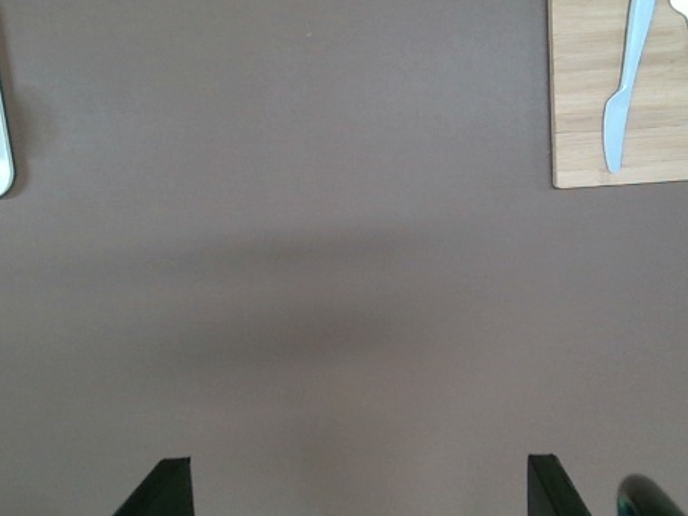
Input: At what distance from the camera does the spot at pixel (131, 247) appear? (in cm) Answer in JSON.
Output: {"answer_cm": 64.2}
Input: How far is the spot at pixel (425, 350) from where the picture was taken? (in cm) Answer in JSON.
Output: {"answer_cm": 61.9}
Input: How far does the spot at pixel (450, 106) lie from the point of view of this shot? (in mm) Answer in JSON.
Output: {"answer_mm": 569}
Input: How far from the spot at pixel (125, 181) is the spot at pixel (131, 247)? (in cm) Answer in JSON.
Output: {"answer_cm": 7.2}
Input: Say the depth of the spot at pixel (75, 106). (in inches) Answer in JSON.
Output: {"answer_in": 24.5}
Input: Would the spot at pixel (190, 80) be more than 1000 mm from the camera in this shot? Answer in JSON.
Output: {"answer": false}
